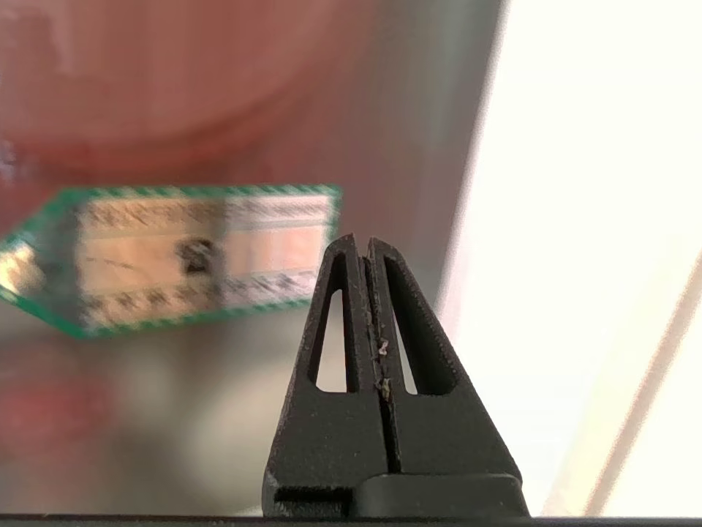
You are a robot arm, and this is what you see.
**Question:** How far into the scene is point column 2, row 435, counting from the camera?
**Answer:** 35.1 centimeters

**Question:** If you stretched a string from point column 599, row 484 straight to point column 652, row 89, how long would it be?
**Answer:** 33.2 centimeters

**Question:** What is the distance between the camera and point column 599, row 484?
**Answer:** 43.1 centimeters

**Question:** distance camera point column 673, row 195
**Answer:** 34.5 centimeters

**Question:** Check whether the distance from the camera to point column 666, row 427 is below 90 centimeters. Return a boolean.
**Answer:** True

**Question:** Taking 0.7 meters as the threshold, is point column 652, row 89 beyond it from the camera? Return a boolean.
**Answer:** False

